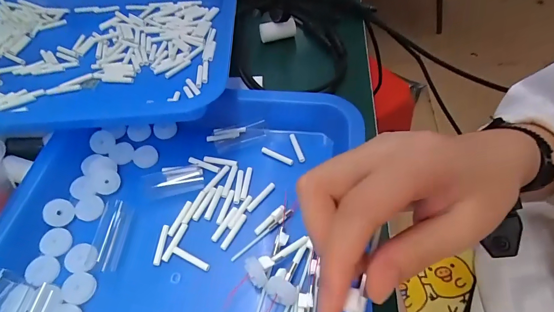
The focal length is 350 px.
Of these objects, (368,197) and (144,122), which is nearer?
(368,197)

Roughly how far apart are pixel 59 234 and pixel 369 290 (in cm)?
24.1

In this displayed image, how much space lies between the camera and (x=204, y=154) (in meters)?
0.306

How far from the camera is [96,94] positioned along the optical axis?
0.325 meters

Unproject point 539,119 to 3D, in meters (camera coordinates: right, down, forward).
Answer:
(0.225, -0.031, 0.296)

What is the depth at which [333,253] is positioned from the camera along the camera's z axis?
13.3 centimetres

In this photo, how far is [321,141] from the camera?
0.314 metres

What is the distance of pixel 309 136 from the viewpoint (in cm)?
31.7

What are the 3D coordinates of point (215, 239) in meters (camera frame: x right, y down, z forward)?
(-0.046, 0.063, 0.260)

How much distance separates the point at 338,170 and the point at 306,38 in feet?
0.966

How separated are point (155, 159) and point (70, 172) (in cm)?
6.9

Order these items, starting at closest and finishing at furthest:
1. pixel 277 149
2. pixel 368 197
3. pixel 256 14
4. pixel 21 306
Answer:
1. pixel 368 197
2. pixel 21 306
3. pixel 277 149
4. pixel 256 14

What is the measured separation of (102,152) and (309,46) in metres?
0.250

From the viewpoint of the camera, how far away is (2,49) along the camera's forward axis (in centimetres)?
37.2

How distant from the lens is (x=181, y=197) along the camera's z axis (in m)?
0.279

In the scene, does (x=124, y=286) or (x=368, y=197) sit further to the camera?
(x=124, y=286)

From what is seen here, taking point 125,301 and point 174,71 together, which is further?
point 174,71

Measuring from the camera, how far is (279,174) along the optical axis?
0.291 meters

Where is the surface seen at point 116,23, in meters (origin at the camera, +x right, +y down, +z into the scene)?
(-0.186, -0.153, 0.399)

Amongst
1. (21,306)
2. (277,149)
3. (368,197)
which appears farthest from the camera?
(277,149)

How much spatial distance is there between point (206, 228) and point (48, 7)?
372mm

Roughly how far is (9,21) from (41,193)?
26.5cm

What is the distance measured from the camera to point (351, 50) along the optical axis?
1.287 feet
